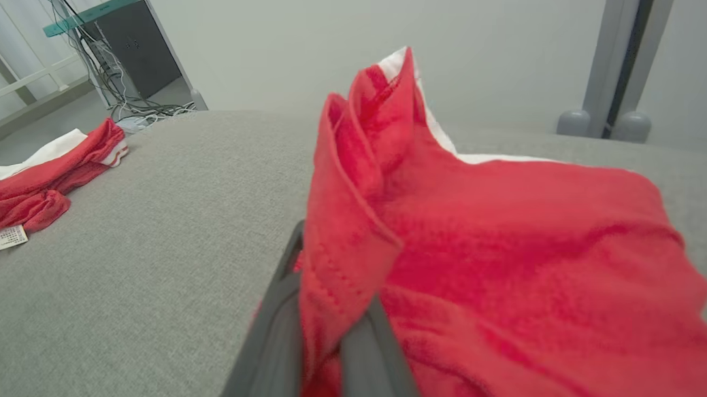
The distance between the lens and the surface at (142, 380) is 159 mm.
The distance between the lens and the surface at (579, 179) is 149 mm.
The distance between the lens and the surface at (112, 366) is 168 mm.
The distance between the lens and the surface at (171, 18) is 838 mm.
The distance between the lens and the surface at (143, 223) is 270 mm.
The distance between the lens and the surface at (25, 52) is 2101 mm.
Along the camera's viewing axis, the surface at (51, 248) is 274 mm out.
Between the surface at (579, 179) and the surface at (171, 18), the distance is 1009 mm.
